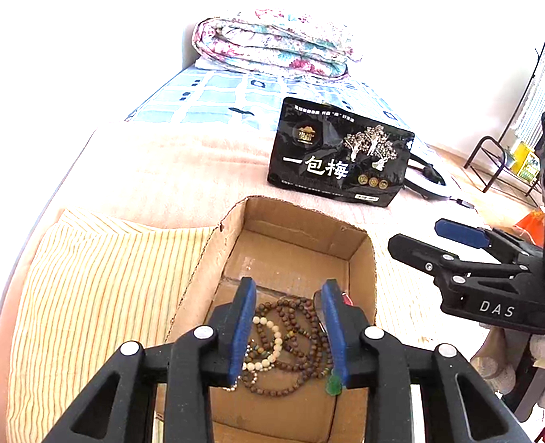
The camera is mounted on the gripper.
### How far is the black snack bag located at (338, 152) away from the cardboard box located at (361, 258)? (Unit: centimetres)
18.5

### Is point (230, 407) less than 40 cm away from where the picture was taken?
yes

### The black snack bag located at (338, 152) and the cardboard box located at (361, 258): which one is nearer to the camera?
cardboard box

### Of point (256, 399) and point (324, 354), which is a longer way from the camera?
point (324, 354)

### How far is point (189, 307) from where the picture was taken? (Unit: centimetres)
20.8

